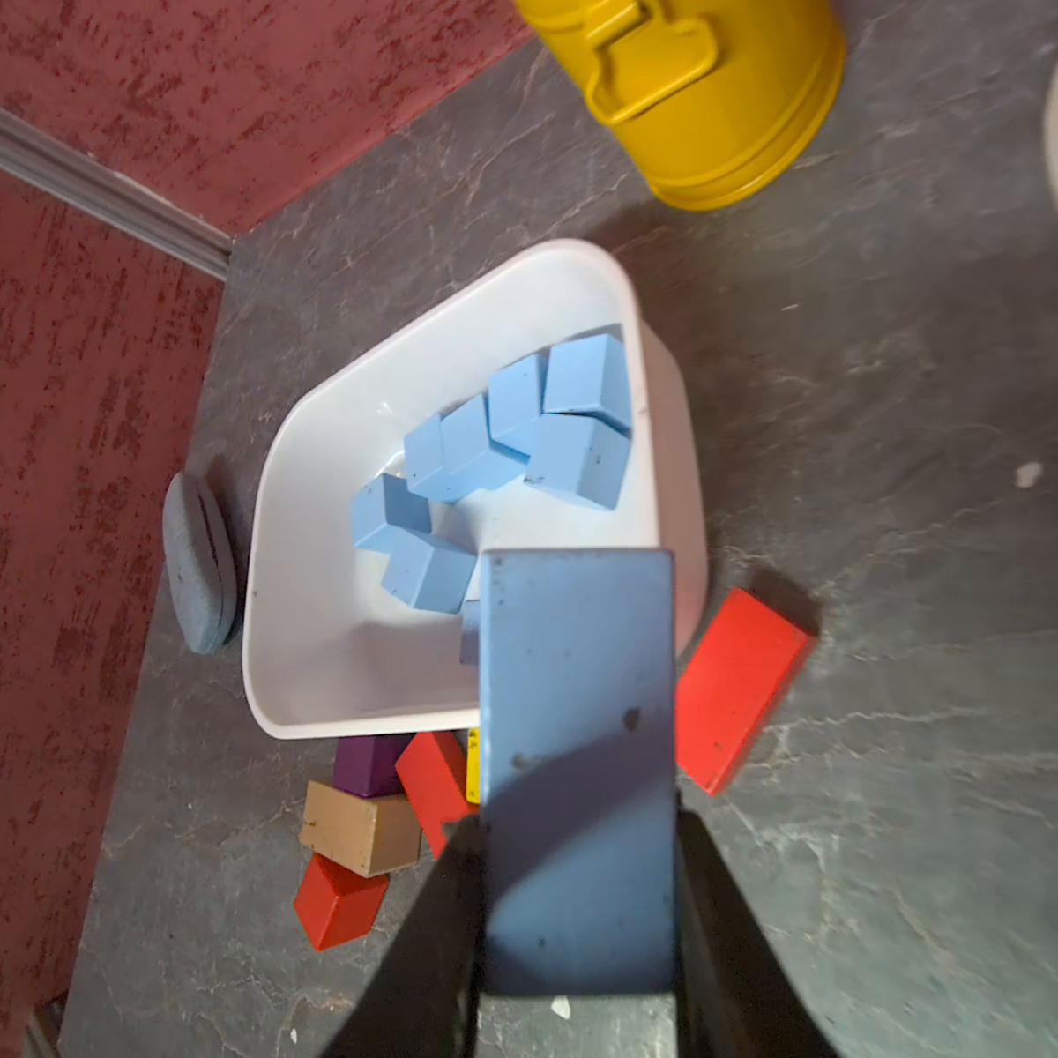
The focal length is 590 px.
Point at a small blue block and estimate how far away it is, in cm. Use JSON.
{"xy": [587, 387], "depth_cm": 24.2}
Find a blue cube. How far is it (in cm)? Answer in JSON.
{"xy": [517, 383], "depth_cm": 26.6}
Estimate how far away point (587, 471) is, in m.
0.24
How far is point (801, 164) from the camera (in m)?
0.24
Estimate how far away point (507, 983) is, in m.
0.08
